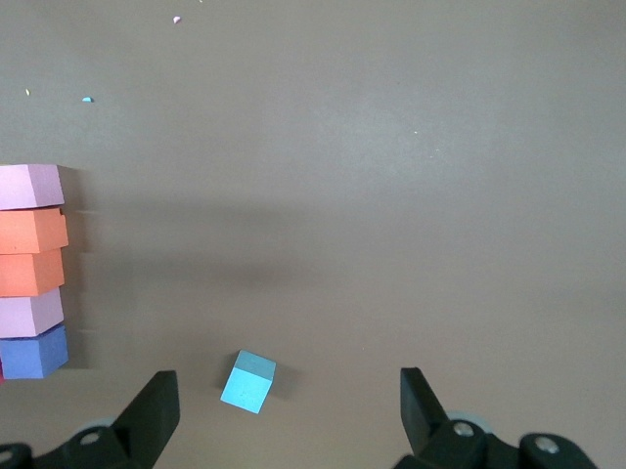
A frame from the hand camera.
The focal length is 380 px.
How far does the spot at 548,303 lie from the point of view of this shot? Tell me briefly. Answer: Estimated at 594 millimetres.
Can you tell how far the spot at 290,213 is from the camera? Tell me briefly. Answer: 573 millimetres, roughly.
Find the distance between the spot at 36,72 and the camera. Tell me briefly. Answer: Depth: 541 millimetres.
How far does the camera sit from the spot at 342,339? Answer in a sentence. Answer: The depth is 606 millimetres.
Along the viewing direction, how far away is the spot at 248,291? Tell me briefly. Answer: Looks like 594 millimetres.
